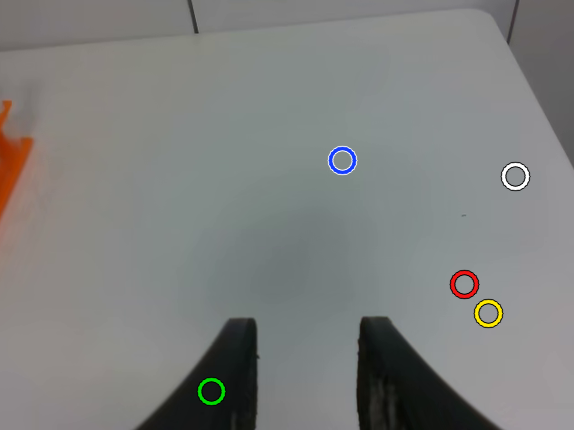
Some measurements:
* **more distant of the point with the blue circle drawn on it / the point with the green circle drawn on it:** the point with the blue circle drawn on it
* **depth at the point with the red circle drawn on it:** 433 mm
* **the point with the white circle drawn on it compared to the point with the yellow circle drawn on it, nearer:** the point with the yellow circle drawn on it
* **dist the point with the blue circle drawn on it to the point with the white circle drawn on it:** 159 mm
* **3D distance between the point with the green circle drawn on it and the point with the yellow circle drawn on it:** 369 mm
